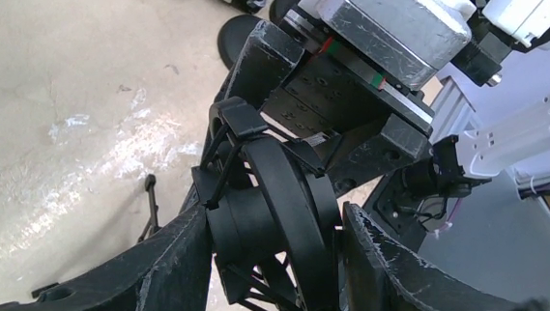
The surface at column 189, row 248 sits 108 mm from the camera.
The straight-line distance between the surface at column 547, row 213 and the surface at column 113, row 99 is 941 mm.
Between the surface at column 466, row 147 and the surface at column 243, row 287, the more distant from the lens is the surface at column 466, row 147.
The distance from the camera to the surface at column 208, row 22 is 594 mm.
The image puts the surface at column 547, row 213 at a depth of 919 mm.
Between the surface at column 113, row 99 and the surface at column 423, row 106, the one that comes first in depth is the surface at column 423, row 106.
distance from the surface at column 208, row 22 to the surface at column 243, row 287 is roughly 524 mm
